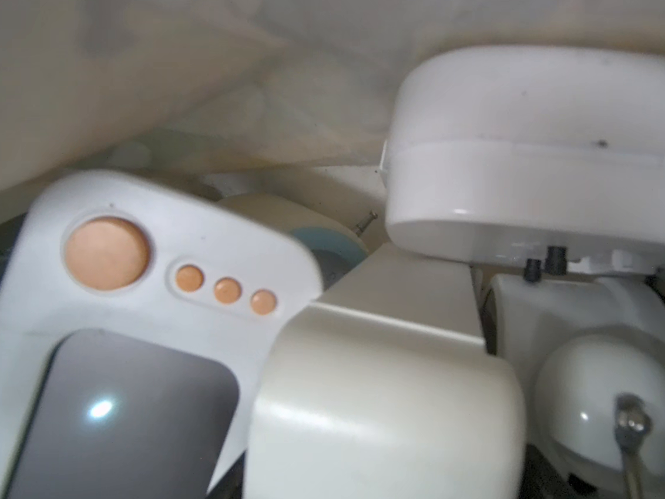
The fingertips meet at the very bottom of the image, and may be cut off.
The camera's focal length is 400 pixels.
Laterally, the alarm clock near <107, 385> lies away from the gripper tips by 63mm to the left.
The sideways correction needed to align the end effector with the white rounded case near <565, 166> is 32mm to the right.
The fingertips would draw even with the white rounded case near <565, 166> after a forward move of 10mm.
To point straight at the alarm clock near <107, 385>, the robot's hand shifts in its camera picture up.
